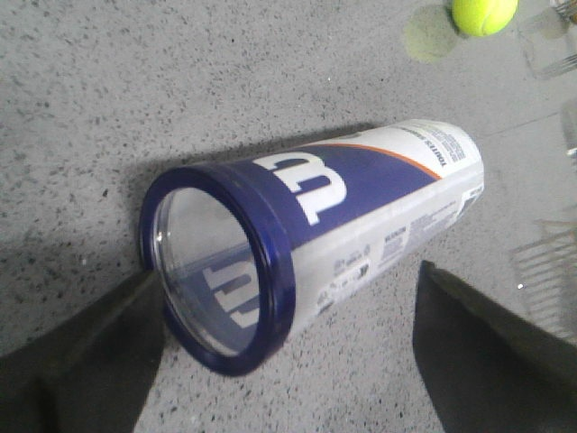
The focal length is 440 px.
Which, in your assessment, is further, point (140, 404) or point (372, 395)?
point (372, 395)

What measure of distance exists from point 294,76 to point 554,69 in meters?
0.720

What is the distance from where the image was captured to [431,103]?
42.1cm

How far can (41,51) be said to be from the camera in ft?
0.592

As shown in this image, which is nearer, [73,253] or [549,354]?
[549,354]

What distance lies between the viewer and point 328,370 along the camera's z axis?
9.79 inches

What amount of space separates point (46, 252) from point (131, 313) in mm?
94

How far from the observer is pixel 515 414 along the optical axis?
0.071 m

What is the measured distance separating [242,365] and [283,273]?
0.040m

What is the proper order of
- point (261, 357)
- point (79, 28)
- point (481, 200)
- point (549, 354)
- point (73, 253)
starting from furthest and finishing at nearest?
point (481, 200) → point (79, 28) → point (73, 253) → point (261, 357) → point (549, 354)

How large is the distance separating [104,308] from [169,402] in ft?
0.380

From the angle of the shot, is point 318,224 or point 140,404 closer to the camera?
point 140,404

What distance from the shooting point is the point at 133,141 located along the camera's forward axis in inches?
7.83

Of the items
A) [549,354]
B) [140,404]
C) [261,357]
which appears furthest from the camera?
[261,357]

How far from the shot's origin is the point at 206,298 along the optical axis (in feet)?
0.650

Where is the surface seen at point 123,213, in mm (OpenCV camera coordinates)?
(-70, 7, 188)

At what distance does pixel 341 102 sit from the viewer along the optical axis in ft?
1.044

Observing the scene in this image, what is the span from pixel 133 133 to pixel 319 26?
180 mm

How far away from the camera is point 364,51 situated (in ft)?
1.174

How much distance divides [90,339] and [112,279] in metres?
0.110

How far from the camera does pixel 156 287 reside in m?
0.104

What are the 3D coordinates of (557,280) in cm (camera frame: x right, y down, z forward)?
(33.3, 10.4, 55.3)

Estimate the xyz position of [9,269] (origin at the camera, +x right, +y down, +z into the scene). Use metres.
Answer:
(-0.097, 0.025, 0.155)
